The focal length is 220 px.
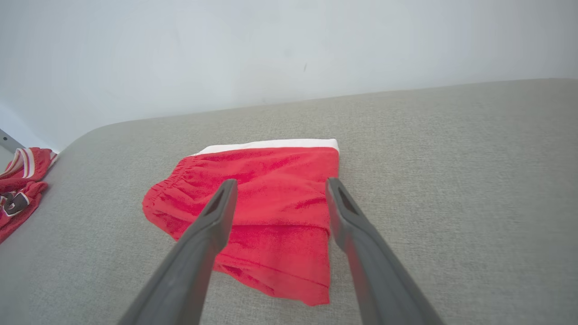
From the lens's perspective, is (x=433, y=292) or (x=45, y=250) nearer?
(x=433, y=292)

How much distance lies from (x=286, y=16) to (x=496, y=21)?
1.224ft

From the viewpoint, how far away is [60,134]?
81.7 cm

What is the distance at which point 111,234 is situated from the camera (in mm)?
265

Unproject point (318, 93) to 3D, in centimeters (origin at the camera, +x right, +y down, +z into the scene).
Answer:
(6.8, -20.4, 52.5)

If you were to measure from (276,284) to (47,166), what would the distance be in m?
0.592

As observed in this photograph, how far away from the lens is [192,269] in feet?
0.215

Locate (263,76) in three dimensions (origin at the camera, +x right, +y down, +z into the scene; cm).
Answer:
(-6.1, -24.1, 52.0)

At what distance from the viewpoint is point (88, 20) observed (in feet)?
1.583

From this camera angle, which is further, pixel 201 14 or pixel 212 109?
pixel 212 109

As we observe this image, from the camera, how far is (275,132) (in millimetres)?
331

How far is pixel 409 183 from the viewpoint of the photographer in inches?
8.68

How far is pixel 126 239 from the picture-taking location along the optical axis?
25.4 cm

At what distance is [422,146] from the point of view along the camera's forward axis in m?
0.248

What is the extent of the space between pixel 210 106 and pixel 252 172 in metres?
0.465

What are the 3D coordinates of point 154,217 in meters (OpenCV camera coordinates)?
(-0.122, 0.035, 0.198)

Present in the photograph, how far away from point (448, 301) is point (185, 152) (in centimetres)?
35.8

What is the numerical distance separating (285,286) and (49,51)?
2.863ft

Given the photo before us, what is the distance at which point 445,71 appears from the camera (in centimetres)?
44.0

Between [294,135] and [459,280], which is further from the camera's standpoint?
[294,135]

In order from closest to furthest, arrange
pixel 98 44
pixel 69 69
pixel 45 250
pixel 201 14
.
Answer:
1. pixel 45 250
2. pixel 201 14
3. pixel 98 44
4. pixel 69 69

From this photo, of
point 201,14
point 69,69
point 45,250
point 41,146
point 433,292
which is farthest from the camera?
point 41,146

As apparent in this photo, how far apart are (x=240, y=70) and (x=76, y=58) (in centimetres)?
46.0
